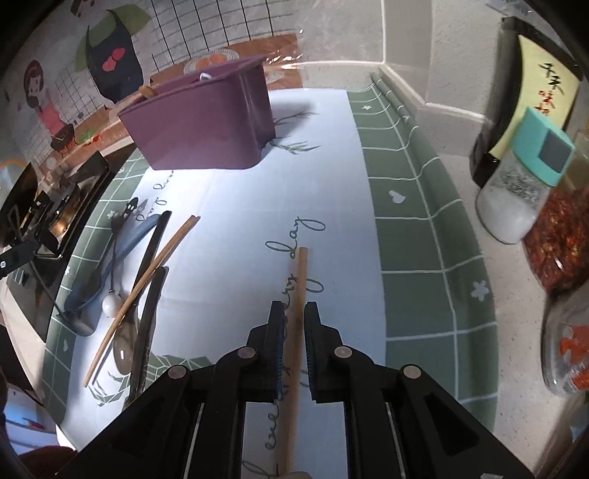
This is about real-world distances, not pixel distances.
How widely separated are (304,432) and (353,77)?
0.465 m

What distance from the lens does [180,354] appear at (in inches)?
5.31

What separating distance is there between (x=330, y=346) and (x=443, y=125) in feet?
0.815

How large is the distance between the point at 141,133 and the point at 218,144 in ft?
0.384

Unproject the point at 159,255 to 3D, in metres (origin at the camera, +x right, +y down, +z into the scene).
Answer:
(-0.121, 0.005, 0.179)

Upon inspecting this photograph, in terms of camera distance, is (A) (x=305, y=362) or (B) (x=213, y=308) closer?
(A) (x=305, y=362)

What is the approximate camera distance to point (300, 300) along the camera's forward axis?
0.144 m

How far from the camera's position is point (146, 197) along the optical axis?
0.240 m

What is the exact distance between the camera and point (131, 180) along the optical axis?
269mm

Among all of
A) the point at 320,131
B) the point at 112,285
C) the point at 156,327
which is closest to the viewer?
the point at 156,327

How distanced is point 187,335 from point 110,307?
8.8cm

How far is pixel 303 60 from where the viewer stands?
0.956 feet

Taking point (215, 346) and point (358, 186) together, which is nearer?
point (215, 346)

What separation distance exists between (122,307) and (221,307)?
0.098 metres

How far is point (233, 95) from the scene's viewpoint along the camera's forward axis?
157 millimetres

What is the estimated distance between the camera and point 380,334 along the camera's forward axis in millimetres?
125

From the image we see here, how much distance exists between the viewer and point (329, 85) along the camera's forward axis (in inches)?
12.64

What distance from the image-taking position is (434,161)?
16.2 cm

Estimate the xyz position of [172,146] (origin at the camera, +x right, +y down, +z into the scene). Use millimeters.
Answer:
(-142, -122, 217)

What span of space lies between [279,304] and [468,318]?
4.85 inches

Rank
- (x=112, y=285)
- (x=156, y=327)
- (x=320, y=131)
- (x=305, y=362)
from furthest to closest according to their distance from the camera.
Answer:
(x=320, y=131) > (x=112, y=285) > (x=156, y=327) > (x=305, y=362)

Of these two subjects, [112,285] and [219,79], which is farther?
[112,285]

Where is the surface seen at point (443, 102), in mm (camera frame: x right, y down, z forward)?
(162, -160, 166)
